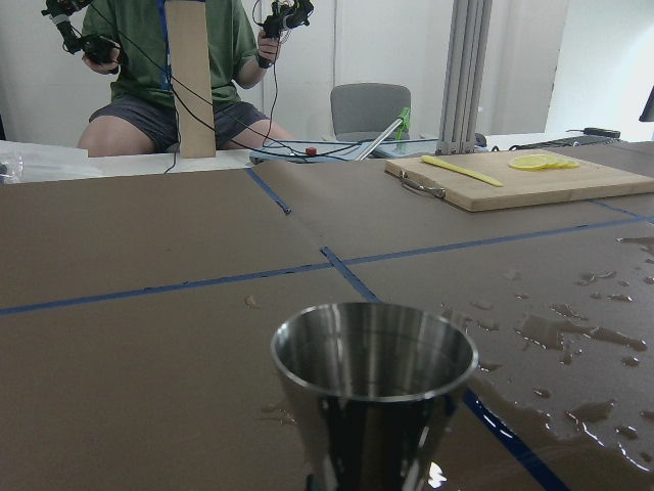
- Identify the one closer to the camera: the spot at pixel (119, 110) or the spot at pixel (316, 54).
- Going with the spot at pixel (119, 110).
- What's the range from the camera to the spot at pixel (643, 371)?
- It's roughly 297 millimetres from the lens.
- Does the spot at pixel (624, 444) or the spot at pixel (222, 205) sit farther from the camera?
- The spot at pixel (222, 205), by depth.
